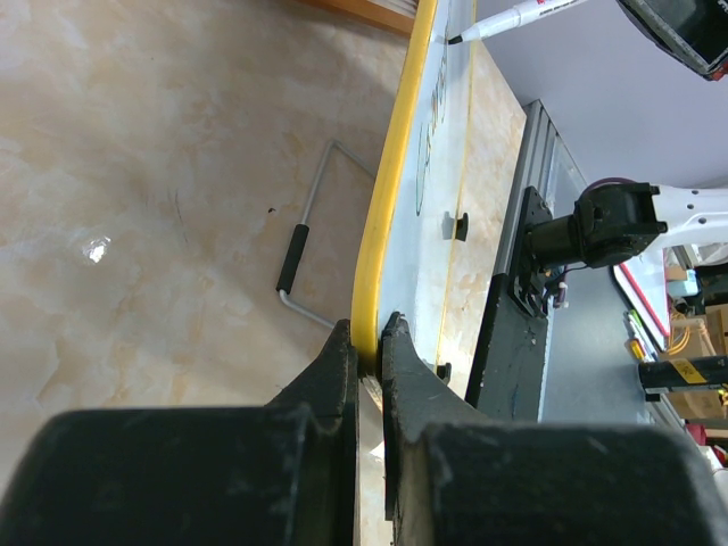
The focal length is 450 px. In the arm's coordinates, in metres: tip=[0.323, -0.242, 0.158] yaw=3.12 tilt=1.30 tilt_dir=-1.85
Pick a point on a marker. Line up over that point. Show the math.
Marker: at (514, 17)
Going straight down, the gripper lands at: (199, 368)
Error right in the picture ≈ 0.063 m
Error up in the picture ≈ 0.160 m
Picture right, in the arm's axes = (cos(yaw), sin(yaw)) = (cos(3.12), sin(3.12)) = (-1.000, 0.022)
Picture up, in the arm's axes = (-sin(yaw), cos(yaw)) = (-0.022, -1.000)
Move = error right × picture right + error up × picture up = 0.063 × (-1.000, 0.022) + 0.160 × (-0.022, -1.000) = (-0.067, -0.159) m
Goal = tip + move = (0.323, -0.242) + (-0.067, -0.159) = (0.256, -0.401) m
Distance to move = √((-0.067)² + (-0.159)²) = 0.173 m
Lined up to begin with (within 0.02 m)? 0.173 ≥ 0.02, so no
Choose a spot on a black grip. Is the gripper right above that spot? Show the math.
Black grip: at (299, 236)
Going straight down, the gripper lands at: (199, 368)
Error right in the picture ≈ 0.059 m
Error up in the picture ≈ 0.098 m
Picture right, in the arm's axes = (cos(yaw), sin(yaw)) = (cos(3.12), sin(3.12)) = (-1.000, 0.022)
Picture up, in the arm's axes = (-sin(yaw), cos(yaw)) = (-0.022, -1.000)
Move = error right × picture right + error up × picture up = 0.059 × (-1.000, 0.022) + 0.098 × (-0.022, -1.000) = (-0.061, -0.097) m
Goal = tip + move = (0.323, -0.242) + (-0.061, -0.097) = (0.262, -0.339) m
Distance to move = √((-0.061)² + (-0.097)²) = 0.115 m
Lined up (within 0.02 m)? 0.115 ≥ 0.02, so no
